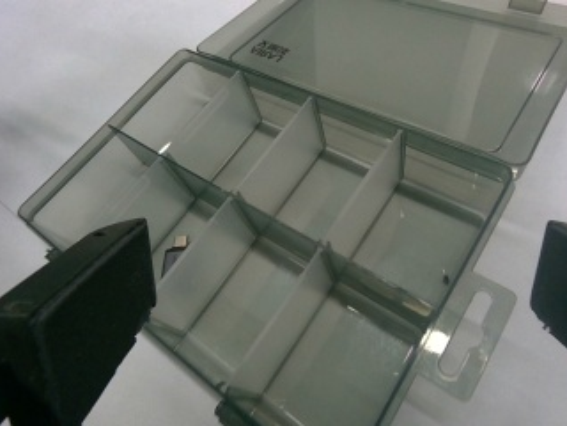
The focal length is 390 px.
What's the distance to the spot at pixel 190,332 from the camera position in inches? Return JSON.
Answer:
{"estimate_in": 8}
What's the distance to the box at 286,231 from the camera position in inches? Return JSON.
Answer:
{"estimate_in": 7}
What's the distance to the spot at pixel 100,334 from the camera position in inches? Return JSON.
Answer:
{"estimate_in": 3}
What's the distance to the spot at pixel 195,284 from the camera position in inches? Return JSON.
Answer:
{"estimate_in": 7}
